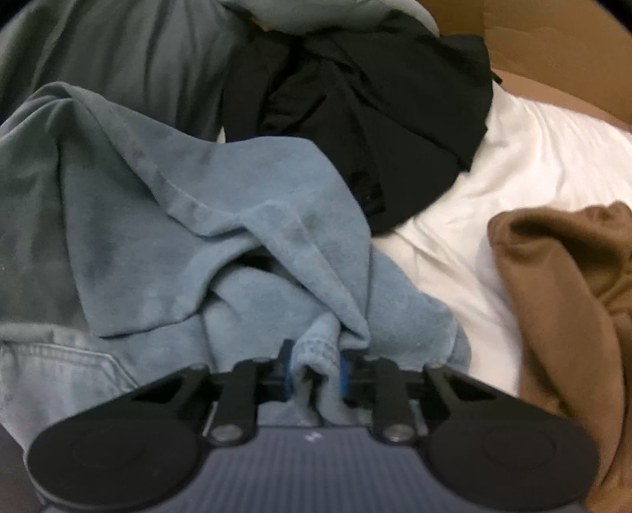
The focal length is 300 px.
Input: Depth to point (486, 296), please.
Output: ~6.6 inches.
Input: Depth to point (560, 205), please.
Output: ~7.0 inches.
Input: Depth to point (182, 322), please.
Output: ~6.6 inches.
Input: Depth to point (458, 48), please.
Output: ~7.0 inches.
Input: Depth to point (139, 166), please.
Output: ~7.3 inches.
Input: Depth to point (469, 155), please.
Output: ~7.9 inches.
